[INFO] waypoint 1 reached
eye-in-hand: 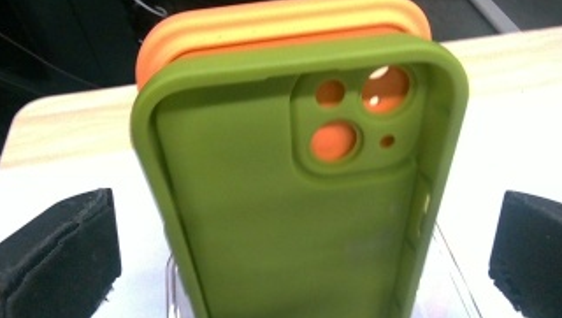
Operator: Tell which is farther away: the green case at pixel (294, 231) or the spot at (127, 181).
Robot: The spot at (127, 181).
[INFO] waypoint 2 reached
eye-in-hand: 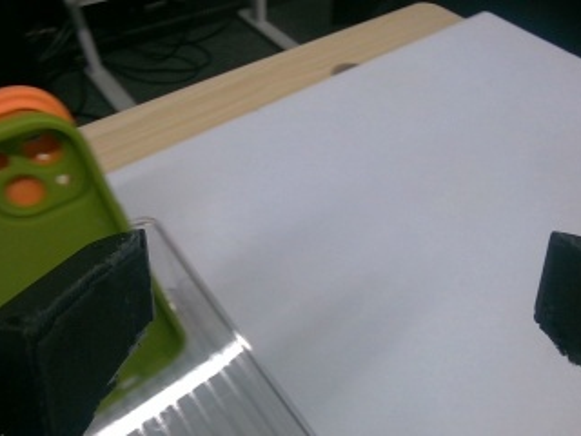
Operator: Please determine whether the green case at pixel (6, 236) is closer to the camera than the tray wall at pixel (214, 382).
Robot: Yep.
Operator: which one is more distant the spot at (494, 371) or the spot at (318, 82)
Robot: The spot at (318, 82).
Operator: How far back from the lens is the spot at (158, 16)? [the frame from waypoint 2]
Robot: 1.823 m.
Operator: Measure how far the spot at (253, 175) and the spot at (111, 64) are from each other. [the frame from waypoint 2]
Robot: 1.534 m.
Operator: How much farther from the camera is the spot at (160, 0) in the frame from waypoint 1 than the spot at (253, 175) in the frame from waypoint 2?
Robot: 1.010 m.
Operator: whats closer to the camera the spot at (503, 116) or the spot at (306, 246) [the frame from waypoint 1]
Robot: The spot at (306, 246).
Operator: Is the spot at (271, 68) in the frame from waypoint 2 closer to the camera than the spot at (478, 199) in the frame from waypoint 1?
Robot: Nope.
